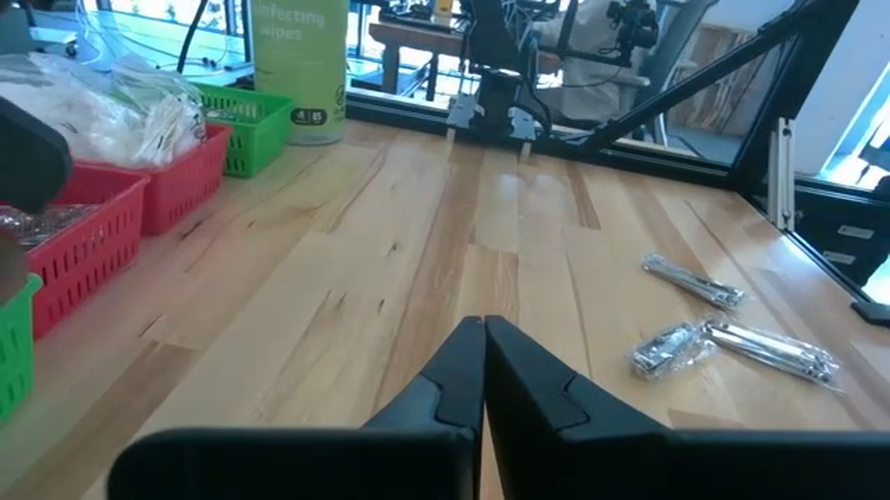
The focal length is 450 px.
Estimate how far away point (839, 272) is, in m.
0.46
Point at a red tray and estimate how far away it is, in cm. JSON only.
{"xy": [91, 250], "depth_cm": 24.8}
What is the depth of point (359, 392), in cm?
24.0
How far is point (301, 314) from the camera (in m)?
0.28
